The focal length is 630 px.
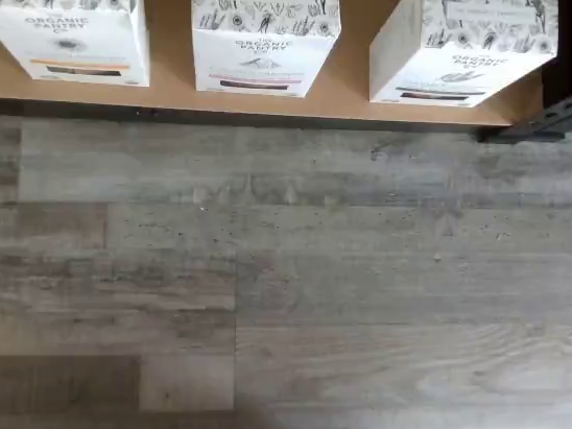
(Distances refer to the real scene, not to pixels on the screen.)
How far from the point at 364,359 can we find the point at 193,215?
265 millimetres

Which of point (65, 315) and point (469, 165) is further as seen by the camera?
point (469, 165)

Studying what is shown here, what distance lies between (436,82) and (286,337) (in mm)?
330

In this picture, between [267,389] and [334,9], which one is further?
[267,389]

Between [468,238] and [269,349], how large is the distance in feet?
0.918

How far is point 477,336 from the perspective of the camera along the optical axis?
76.8cm

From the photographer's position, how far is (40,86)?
2.154 feet

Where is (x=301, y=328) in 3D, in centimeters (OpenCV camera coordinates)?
(1.8, 13.4, 73.9)

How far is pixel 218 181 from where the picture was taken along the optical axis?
0.748 m

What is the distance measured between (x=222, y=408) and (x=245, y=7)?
0.441m

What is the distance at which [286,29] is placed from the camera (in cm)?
51.7

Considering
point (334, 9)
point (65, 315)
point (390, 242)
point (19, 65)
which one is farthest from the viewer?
point (390, 242)

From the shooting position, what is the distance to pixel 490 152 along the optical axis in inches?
31.43

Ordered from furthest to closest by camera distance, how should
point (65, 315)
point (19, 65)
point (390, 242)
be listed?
point (390, 242)
point (65, 315)
point (19, 65)

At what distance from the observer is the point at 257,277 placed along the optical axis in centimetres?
73.9

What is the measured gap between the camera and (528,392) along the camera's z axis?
769mm

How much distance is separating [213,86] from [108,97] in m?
0.113

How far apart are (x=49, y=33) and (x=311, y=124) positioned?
0.323 m

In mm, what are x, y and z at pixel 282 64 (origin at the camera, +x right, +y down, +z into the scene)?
(-3, -138, 584)

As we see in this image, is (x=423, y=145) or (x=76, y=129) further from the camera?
(x=423, y=145)

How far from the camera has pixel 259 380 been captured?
726 millimetres

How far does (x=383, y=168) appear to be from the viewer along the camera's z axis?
777 mm

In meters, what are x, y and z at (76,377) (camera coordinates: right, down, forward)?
(-0.234, 0.182, 0.702)
